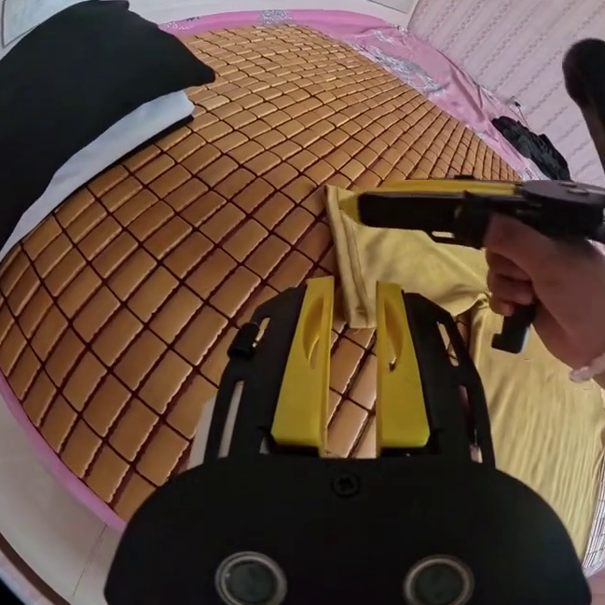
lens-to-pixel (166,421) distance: 15.8 centimeters
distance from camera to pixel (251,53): 34.7 centimeters
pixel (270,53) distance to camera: 36.2 centimeters
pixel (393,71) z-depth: 52.1 centimeters
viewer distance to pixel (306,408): 7.1 centimeters
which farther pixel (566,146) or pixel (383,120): pixel (566,146)
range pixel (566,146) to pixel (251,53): 188.0 centimeters
